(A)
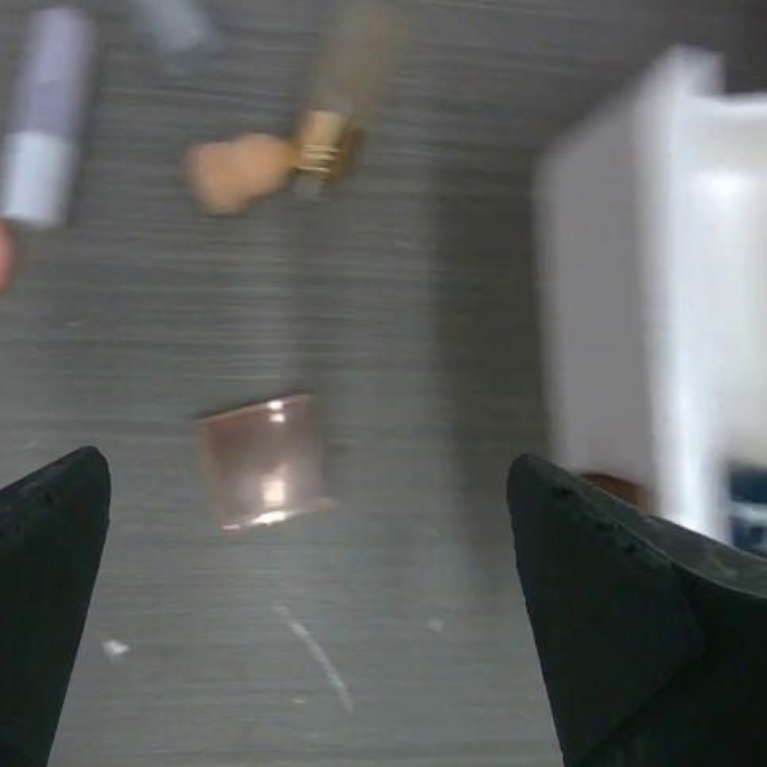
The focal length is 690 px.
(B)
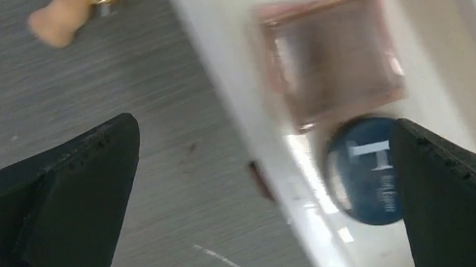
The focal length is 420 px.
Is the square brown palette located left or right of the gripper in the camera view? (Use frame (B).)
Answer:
Right.
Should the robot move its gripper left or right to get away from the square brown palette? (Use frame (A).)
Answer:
Right.
